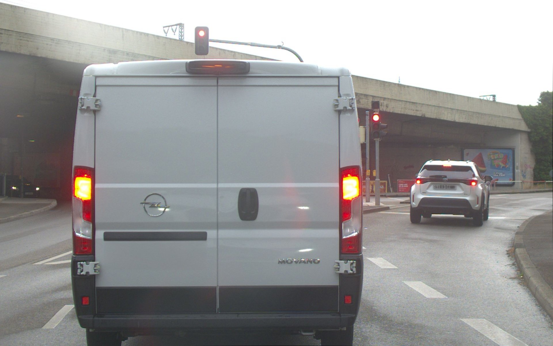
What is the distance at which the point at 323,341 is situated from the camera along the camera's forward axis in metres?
7.58

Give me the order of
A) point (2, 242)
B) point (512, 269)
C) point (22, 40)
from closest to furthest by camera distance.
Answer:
point (512, 269), point (2, 242), point (22, 40)

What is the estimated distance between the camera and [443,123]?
6602 cm

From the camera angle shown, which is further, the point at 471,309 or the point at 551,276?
the point at 551,276

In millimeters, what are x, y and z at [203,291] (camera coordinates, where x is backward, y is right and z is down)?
(-6730, -488, 825)

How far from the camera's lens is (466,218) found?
23.5 meters

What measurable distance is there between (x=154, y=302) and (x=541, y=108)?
6908 centimetres

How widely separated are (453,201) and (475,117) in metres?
42.5

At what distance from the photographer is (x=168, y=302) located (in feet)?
21.8

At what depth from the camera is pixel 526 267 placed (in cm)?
1434

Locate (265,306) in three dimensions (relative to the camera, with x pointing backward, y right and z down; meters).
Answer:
(-6.66, -0.06, 0.92)

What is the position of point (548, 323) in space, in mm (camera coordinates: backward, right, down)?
(-9692, 2689, 1495)

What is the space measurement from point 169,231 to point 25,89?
35.3 m

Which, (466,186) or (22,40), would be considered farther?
(22,40)

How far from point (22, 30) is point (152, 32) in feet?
22.5

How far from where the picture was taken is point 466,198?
76.7ft

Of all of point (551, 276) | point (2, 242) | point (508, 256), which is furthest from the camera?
point (2, 242)

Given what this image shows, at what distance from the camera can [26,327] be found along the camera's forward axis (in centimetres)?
917

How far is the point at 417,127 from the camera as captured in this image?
64.0 meters

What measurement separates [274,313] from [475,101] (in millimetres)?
59769

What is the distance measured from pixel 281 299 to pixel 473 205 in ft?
56.5

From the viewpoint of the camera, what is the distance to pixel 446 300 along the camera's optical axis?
36.5 ft
